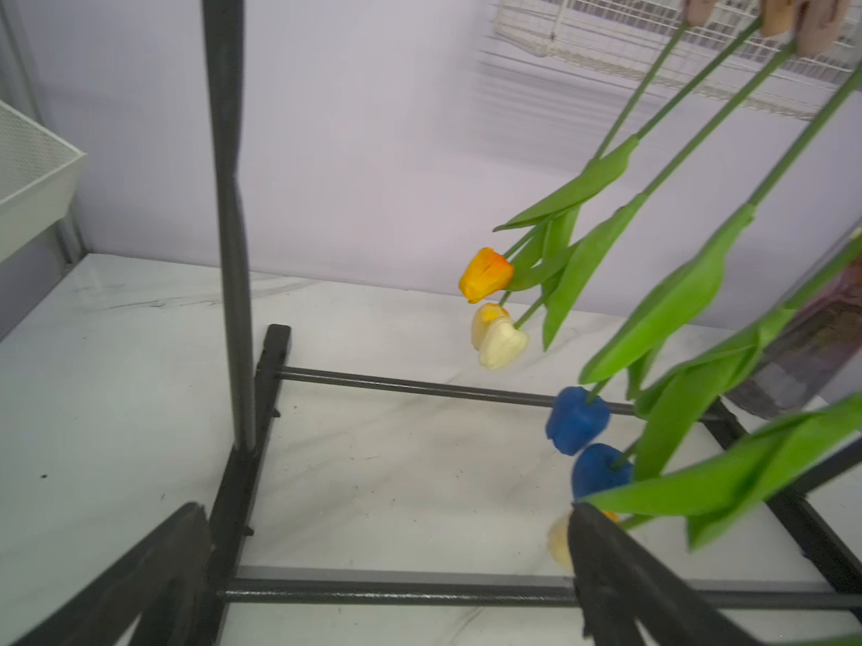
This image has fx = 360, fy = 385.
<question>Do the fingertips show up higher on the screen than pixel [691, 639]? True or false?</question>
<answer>True</answer>
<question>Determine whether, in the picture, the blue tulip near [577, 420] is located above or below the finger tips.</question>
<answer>Above</answer>
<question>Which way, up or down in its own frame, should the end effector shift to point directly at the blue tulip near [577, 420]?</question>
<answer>down</answer>
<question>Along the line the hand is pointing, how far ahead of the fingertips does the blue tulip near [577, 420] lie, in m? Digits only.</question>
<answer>0.123</answer>
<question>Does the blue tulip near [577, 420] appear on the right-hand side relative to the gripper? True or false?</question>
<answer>True</answer>
